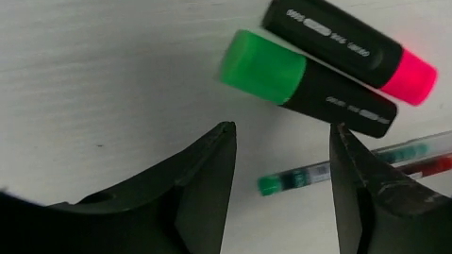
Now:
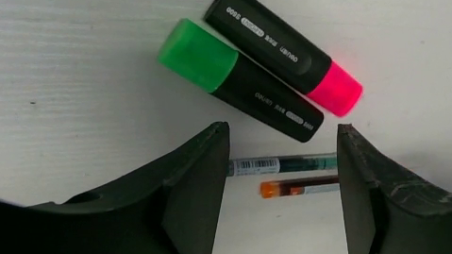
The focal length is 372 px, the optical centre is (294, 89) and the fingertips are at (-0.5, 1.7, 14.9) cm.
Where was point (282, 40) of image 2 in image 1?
[350, 35]
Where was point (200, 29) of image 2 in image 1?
[261, 39]
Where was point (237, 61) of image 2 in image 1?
[305, 68]
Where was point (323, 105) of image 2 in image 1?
[397, 96]
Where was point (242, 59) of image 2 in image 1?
[311, 65]
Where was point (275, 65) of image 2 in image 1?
[344, 64]
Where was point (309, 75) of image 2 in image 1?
[382, 68]
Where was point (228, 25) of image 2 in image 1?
[291, 28]
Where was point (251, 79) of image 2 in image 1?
[321, 84]
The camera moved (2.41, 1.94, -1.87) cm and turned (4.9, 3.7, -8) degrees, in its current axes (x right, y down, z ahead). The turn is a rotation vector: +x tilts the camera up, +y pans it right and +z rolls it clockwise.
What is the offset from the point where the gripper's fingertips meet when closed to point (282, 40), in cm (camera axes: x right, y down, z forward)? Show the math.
In image 1: (350, 35)
Lens distortion: small
Corrected for the turn = (350, 35) rotated by (-4.9, -3.7, 8) degrees = (330, 74)
Shift in x = 330 - 282 = 48 px
Pixels from centre = 330 - 294 = 36 px
Depth = (focal length · move right - pixels from centre · move ahead) / shift = (372 · 2.41 - 36 · (-1.87)) / 48 = (896.52 - (-67.32)) / 48 = 963.84 / 48 = 20.1 cm
Right of the camera = (x - centre x) · depth / focal length = (282 - 294) · 20.1 / 372 = -0.6 cm
Down from the camera = (y - centre y) · depth / focal length = (40 - 89) · 20.1 / 372 = -2.6 cm
From the fingertips = (right, down, depth) - fingertips = (-0.6, -2.6, 20.1) - (-0.5, 1.7, 14.9) = (-0.1, -4.3, 5.2) cm
Is that point where the fingertips would close? no
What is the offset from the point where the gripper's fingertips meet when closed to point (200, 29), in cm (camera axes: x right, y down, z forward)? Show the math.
In image 1: (261, 39)
Lens distortion: small
Corrected for the turn = (261, 39) rotated by (-4.9, -3.7, 8) degrees = (242, 65)
Shift in x = 242 - 200 = 42 px
Pixels from centre = 242 - 294 = -52 px
Depth = (focal length · move right - pixels from centre · move ahead) / shift = (372 · 2.41 - (-52) · (-1.87)) / 42 = (896.52 - 97.24) / 42 = 799.28 / 42 = 19.0 cm
Right of the camera = (x - centre x) · depth / focal length = (200 - 294) · 19.0 / 372 = -4.8 cm
Down from the camera = (y - centre y) · depth / focal length = (29 - 89) · 19.0 / 372 = -3.1 cm
From the fingertips = (right, down, depth) - fingertips = (-4.8, -3.1, 19.0) - (-0.5, 1.7, 14.9) = (-4.3, -4.8, 4.1) cm
Is that point where the fingertips would close? no
